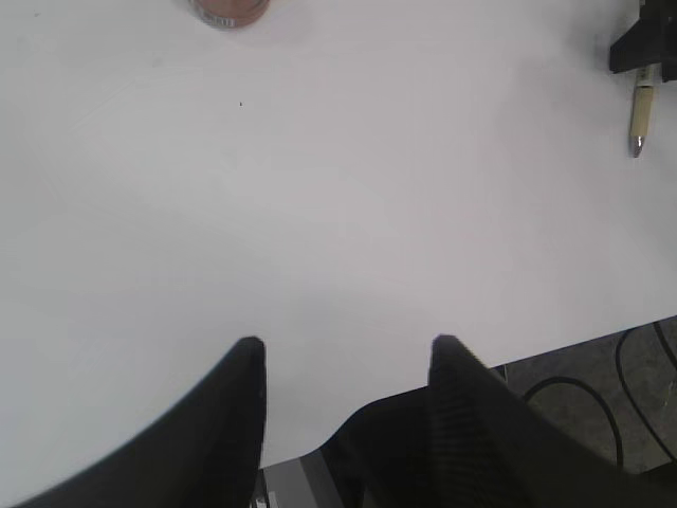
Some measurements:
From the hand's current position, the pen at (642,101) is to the right.
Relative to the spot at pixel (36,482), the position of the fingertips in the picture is higher.
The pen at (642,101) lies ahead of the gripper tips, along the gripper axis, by 12.6 inches.
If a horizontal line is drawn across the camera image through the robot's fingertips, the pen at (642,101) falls above it.
